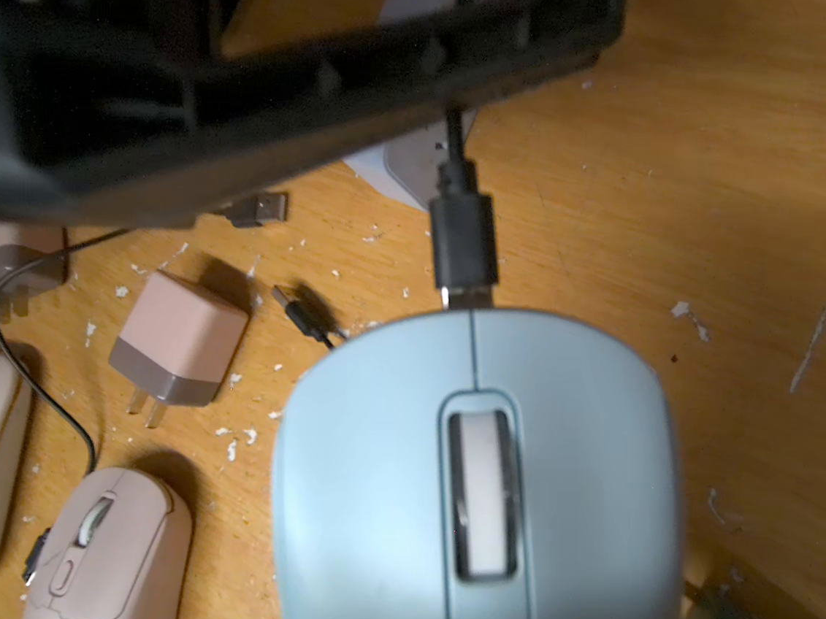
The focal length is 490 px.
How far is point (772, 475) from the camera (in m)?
0.160
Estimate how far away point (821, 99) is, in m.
0.170
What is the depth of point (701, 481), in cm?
16.6
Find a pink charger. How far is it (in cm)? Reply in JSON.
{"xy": [179, 339], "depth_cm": 20.4}
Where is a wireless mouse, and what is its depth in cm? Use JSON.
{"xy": [110, 558], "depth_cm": 19.5}
